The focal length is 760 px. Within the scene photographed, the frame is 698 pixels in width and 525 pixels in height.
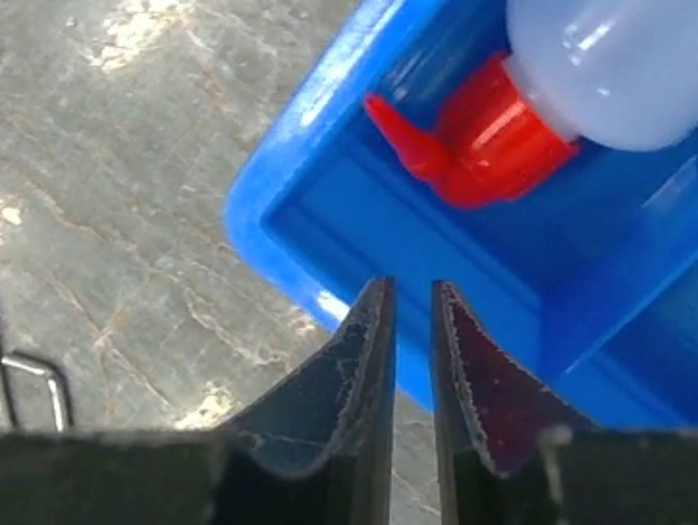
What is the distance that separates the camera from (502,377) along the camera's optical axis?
9.5 cm

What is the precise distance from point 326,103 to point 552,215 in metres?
0.104

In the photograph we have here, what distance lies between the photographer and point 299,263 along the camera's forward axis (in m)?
0.168

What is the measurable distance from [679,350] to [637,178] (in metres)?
0.060

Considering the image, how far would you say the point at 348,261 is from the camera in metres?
0.178

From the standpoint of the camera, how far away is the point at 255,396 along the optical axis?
3.63 inches

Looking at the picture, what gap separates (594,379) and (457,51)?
109mm

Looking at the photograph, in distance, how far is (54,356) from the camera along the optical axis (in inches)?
12.11

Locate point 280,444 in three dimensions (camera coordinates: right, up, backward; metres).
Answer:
(-0.007, -0.018, -0.079)

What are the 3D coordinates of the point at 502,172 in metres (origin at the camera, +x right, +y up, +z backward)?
(0.038, 0.022, -0.184)

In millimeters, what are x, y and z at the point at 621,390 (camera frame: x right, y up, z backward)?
(87, -41, -237)

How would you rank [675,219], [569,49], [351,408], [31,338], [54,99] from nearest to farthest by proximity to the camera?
[351,408] < [569,49] < [675,219] < [54,99] < [31,338]

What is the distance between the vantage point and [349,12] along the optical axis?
0.227 metres

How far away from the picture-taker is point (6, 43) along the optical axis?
0.260 meters

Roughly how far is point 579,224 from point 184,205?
134 millimetres

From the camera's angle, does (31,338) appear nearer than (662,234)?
No

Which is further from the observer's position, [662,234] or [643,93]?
[662,234]

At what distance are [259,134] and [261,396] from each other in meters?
0.169

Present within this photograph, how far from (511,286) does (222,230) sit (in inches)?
4.03

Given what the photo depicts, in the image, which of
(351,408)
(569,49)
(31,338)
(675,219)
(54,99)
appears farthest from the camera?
(31,338)

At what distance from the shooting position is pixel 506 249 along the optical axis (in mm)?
238

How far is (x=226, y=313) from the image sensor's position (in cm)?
28.1

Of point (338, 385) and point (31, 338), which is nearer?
point (338, 385)
